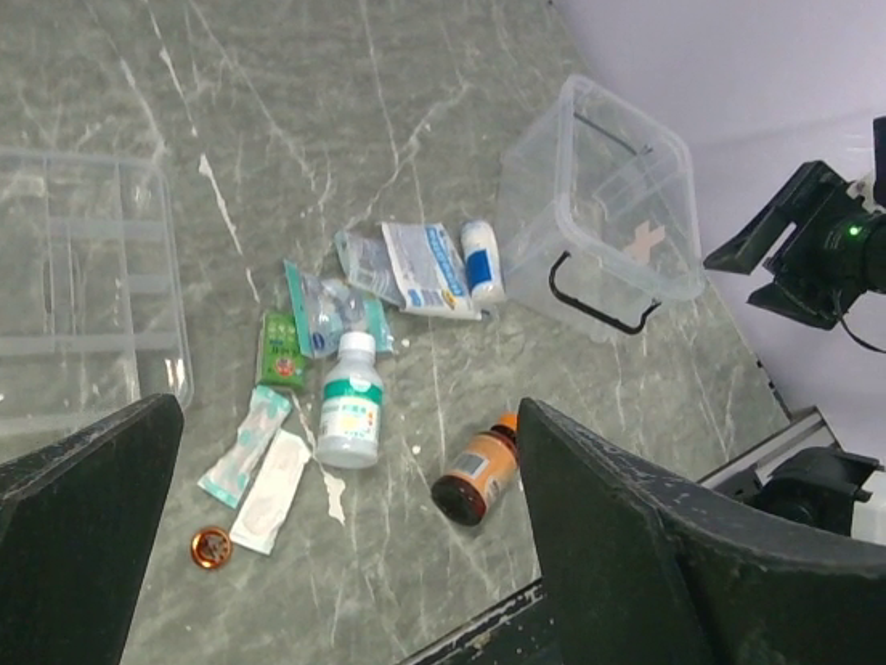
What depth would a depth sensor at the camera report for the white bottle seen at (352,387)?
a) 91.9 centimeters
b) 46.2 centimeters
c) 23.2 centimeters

b

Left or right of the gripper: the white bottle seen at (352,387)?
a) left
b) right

a

